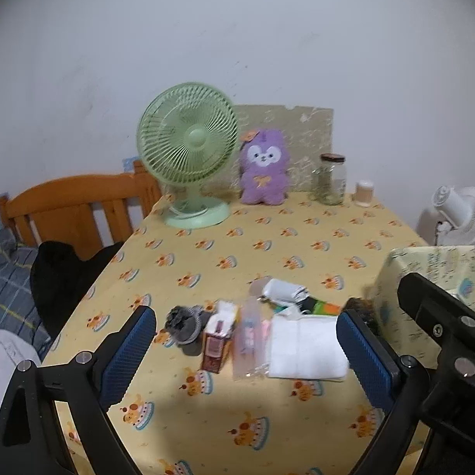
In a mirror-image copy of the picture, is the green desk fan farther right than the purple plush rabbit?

yes

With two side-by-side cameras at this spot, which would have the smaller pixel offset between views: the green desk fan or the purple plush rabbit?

the purple plush rabbit

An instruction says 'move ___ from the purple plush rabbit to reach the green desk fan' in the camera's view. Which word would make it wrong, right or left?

right

